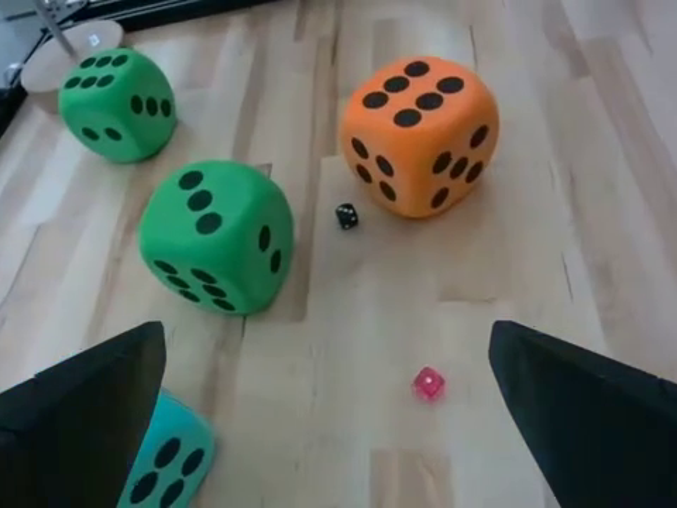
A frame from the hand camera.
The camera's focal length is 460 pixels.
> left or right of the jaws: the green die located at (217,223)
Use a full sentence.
For alignment with the green die located at (217,223), the direction of travel is left.
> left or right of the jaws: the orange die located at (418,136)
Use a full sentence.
For alignment with the orange die located at (418,136), the direction of travel is right.
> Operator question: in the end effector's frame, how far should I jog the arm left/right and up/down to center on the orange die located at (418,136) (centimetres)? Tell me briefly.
Go 6.8 cm to the right and 3.0 cm up.
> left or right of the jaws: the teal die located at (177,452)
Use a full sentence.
For alignment with the teal die located at (177,452), the direction of travel is left.
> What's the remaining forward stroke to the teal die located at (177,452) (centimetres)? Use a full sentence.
Projected onto the approach axis, the distance from the fingertips to the teal die located at (177,452) comes to 9.0 cm.
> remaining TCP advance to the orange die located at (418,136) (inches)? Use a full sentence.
Only counting the approach direction, the orange die located at (418,136) is forward of the fingertip plane by 7.5 in.
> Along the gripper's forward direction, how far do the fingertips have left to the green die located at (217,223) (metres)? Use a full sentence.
For the fingertips to be even with the green die located at (217,223), the arm must advance 0.168 m.
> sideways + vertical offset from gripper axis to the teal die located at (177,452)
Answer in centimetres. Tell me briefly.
Go 6.8 cm to the left and 11.9 cm down.
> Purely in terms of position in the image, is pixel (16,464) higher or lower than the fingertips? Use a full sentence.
In the image, pixel (16,464) appears lower than the fingertips.
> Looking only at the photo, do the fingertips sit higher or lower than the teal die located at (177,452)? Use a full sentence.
In the photo, the fingertips appear higher than the teal die located at (177,452).
